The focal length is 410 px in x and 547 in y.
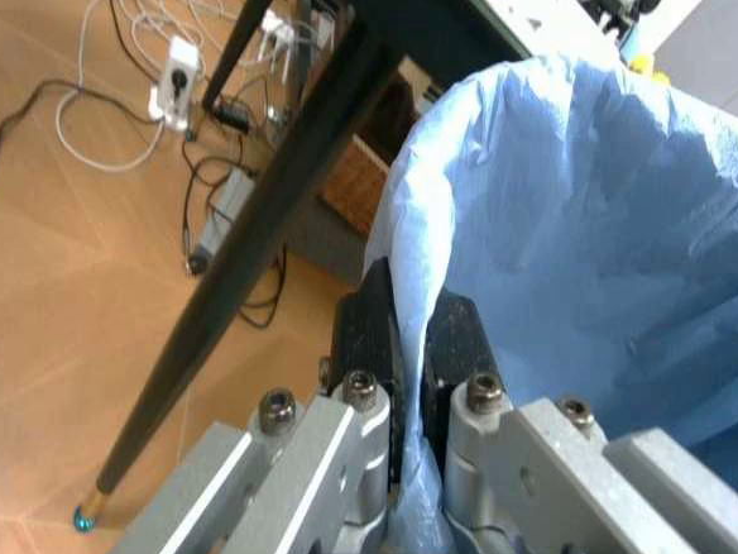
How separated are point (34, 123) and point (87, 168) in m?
0.120

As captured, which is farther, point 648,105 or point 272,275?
point 272,275

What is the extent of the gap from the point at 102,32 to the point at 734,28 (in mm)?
2344

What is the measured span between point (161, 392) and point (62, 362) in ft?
1.248

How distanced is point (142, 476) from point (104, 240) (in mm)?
383

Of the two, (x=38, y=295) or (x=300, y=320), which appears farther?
(x=300, y=320)

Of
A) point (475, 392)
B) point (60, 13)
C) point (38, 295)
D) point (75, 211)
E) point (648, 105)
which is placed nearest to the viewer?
point (475, 392)

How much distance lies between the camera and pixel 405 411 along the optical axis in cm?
9.5

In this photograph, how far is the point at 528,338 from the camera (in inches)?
8.47

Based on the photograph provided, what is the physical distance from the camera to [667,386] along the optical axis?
8.06 inches

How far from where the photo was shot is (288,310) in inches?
41.95

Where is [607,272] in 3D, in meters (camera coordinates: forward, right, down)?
(0.197, 0.116, -0.002)

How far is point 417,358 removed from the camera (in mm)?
99

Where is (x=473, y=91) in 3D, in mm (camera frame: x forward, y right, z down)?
(139, 36, -47)

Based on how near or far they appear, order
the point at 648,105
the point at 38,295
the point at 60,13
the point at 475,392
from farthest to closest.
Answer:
the point at 60,13 → the point at 38,295 → the point at 648,105 → the point at 475,392

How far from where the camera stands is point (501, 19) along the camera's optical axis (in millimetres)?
224

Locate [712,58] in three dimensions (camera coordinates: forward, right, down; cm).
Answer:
(175.0, 147.4, -70.1)

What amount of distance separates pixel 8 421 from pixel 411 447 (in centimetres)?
79.2

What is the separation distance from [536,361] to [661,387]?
61 mm

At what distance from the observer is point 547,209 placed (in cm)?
17.9

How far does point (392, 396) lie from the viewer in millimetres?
90

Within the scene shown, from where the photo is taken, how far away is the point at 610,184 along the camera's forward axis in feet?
0.585

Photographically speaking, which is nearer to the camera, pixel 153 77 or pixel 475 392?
pixel 475 392
